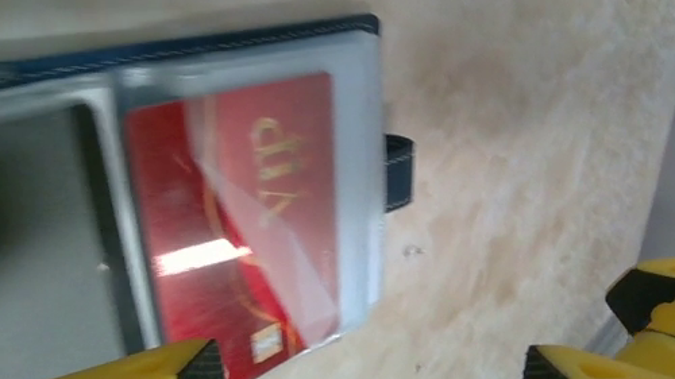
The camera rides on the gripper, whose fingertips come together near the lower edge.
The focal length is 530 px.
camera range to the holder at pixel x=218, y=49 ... 125 millimetres
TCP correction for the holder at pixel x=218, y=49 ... left 37 millimetres, up 44 millimetres
